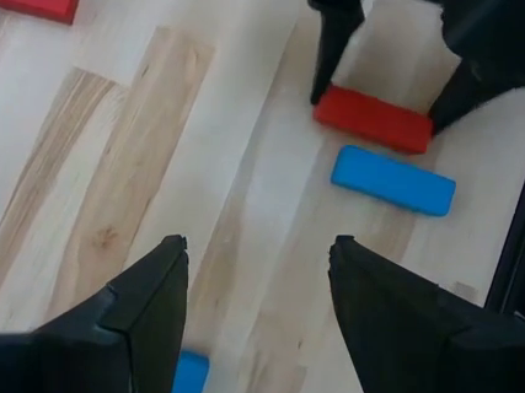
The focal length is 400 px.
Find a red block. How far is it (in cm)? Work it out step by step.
Location: (349, 111)
Endpoints: (320, 100), (429, 139)
Size in pixels = √((429 - 320)² + (139 - 100)²) = 116 px
Real size ≈ 7.5 cm
Depth = focal length · real size / size in pixels = 400 · 7.5 / 116 = 25.9 cm
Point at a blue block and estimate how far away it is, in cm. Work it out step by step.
Location: (369, 173)
Endpoints: (335, 162), (450, 200)
Size in pixels = √((450 - 335)² + (200 - 162)²) = 121 px
Real size ≈ 7.7 cm
Depth = focal length · real size / size in pixels = 400 · 7.7 / 121 = 25.5 cm
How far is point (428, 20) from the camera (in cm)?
27.7
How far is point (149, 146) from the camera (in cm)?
26.4
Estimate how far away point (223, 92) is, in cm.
26.8
